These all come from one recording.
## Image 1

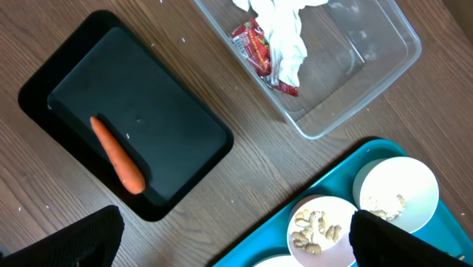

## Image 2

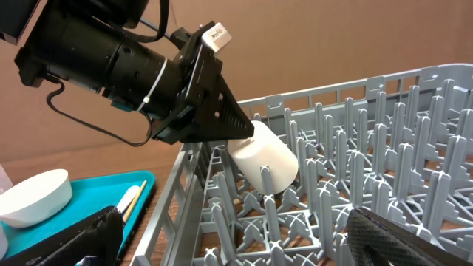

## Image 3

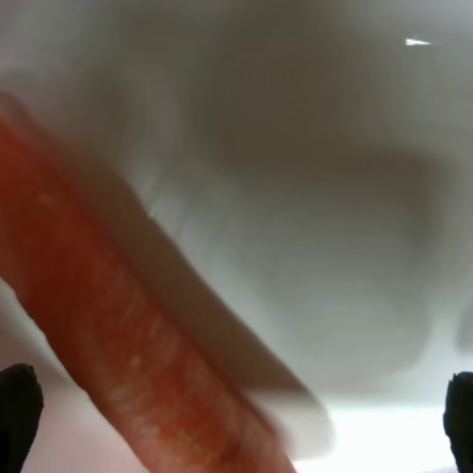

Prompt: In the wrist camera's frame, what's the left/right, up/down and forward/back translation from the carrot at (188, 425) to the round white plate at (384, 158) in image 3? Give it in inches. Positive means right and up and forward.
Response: 1.5, 2.2, -0.3

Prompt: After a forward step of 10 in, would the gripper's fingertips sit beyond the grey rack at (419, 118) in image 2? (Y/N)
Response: Y

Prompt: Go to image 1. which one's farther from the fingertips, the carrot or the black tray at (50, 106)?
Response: black tray

